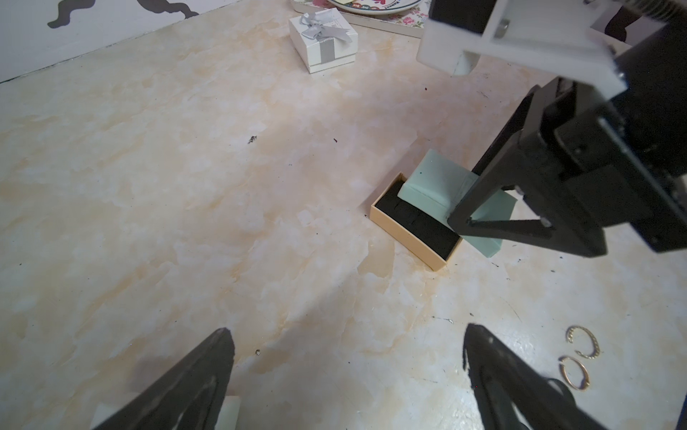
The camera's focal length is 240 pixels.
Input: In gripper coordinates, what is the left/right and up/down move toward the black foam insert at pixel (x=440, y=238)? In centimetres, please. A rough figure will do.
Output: You'd move 8 centimetres right and 3 centimetres down.
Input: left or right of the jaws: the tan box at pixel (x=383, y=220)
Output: Right, no doubt.
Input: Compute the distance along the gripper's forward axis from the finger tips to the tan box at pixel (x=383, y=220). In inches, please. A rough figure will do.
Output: About 5 inches along the axis.
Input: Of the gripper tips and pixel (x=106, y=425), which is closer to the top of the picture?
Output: The gripper tips are nearer the top of the picture than pixel (x=106, y=425).
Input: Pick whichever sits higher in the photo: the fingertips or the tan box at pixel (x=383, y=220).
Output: The tan box at pixel (x=383, y=220) is higher in the photo.
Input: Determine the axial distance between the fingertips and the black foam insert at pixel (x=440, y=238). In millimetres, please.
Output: 109 millimetres or so.
